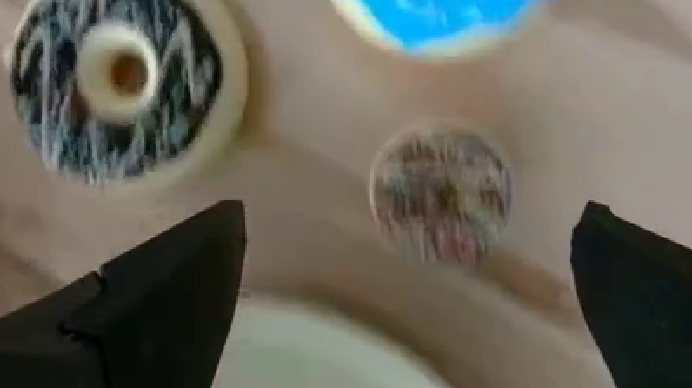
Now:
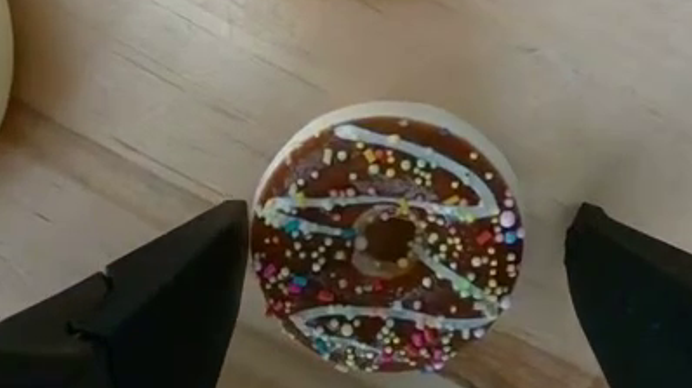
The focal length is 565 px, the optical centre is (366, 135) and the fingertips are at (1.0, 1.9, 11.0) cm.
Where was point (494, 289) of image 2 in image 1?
[497, 220]
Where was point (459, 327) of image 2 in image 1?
[479, 241]
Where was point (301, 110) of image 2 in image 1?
[400, 125]
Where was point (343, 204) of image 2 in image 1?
[421, 167]
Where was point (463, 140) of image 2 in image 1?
[480, 138]
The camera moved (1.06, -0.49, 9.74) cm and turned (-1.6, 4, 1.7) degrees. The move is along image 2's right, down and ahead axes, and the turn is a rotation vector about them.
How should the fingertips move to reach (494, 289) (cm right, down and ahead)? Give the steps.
Match in image 1: (497, 220)
Lens distortion: small
Without the rotation = (497, 220) rotated by (1.6, -4, -1.7) degrees = (458, 200)
Parallax in y = 200 − 289 = -89 px
Pixels from centre = 200 − 135 = 65 px
Depth = (focal length × move down − pixels from centre × move ahead) ÷ parallax = (565 × (-0.49) − 65 × 9.74) ÷ (-89) = (-276.85 − 633.1) ÷ (-89) = -909.95 ÷ (-89) = 10.2 cm
Right of the camera = (x − centre x) × depth ÷ focal length = (494 − 366) × 10.2 ÷ 565 = 2.3 cm
Down from the camera = (y − centre y) × depth ÷ focal length = (289 − 135) × 10.2 ÷ 565 = 2.8 cm
From the fingertips = (right, down, depth) − fingertips = (2.3, 2.8, 10.2) − (1.0, 1.9, 11.0) = (1.3, 0.9, -0.8) cm
Between the fingers? yes
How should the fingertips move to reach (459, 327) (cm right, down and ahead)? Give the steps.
Match in image 1: (479, 241)
Lens distortion: small
Without the rotation = (479, 241) rotated by (1.6, -4, -1.7) degrees = (441, 221)
Parallax in y = 221 − 327 = -106 px
Pixels from centre = 221 − 135 = 86 px
Depth = (focal length × move down − pixels from centre × move ahead) ÷ parallax = (565 × (-0.49) − 86 × 9.74) ÷ (-106) = (-276.85 − 837.64) ÷ (-106) = -1114.49 ÷ (-106) = 10.5 cm
Right of the camera = (x − centre x) × depth ÷ focal length = (459 − 366) × 10.5 ÷ 565 = 1.7 cm
Down from the camera = (y − centre y) × depth ÷ focal length = (327 − 135) × 10.5 ÷ 565 = 3.6 cm
From the fingertips = (right, down, depth) − fingertips = (1.7, 3.6, 10.5) − (1.0, 1.9, 11.0) = (0.7, 1.7, -0.5) cm
Between the fingers? maybe
